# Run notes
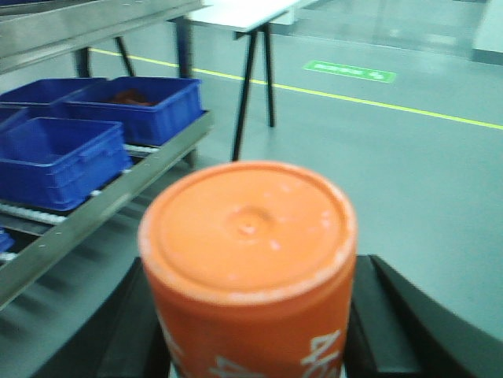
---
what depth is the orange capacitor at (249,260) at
From the lens, the orange capacitor at (249,260) is about 0.078 metres away.
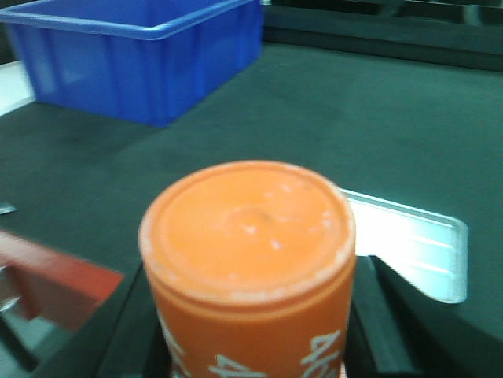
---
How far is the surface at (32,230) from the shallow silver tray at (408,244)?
The surface at (32,230) and the shallow silver tray at (408,244) are 0.445 metres apart.
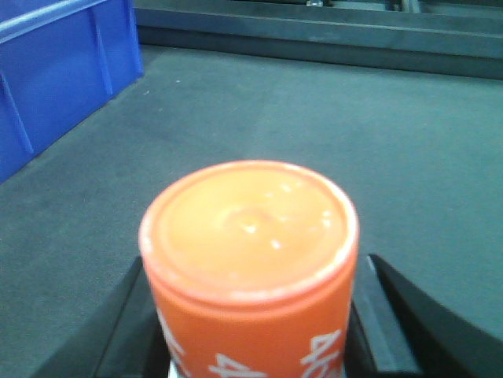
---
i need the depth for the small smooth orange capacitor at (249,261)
In this image, the depth of the small smooth orange capacitor at (249,261) is roughly 0.074 metres.
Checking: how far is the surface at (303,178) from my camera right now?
The surface at (303,178) is at a depth of 0.092 metres.
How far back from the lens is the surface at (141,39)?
Looking through the camera, the surface at (141,39) is about 0.894 metres away.
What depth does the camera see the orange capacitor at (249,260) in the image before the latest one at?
The camera depth at the orange capacitor at (249,260) in the image before the latest one is 0.072 metres.
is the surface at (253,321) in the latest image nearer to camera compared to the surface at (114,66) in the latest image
Yes
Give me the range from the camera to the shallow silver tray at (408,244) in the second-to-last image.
The shallow silver tray at (408,244) in the second-to-last image appears at a camera distance of 0.451 metres.
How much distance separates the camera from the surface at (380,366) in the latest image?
The surface at (380,366) in the latest image is at a depth of 0.071 metres.
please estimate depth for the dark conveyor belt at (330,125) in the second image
Relative to the camera, the dark conveyor belt at (330,125) in the second image sits at a depth of 0.704 metres.
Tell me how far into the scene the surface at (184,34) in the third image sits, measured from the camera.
The depth of the surface at (184,34) in the third image is 0.862 metres.
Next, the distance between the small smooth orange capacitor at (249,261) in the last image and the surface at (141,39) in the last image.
Going straight from the small smooth orange capacitor at (249,261) in the last image to the surface at (141,39) in the last image covers 0.918 metres.
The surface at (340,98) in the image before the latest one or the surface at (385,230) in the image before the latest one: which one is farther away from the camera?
Measured from the camera, the farther of the surface at (340,98) in the image before the latest one and the surface at (385,230) in the image before the latest one is the surface at (340,98) in the image before the latest one.
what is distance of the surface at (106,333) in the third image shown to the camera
The range from the camera to the surface at (106,333) in the third image shown is 0.077 metres.
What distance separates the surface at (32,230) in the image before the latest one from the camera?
Relative to the camera, the surface at (32,230) in the image before the latest one sits at a depth of 0.472 metres.
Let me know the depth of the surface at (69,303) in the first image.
The surface at (69,303) in the first image is at a depth of 1.317 metres.
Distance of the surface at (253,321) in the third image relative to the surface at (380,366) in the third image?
The segment joining the surface at (380,366) in the third image and the surface at (253,321) in the third image has a length of 0.025 metres.
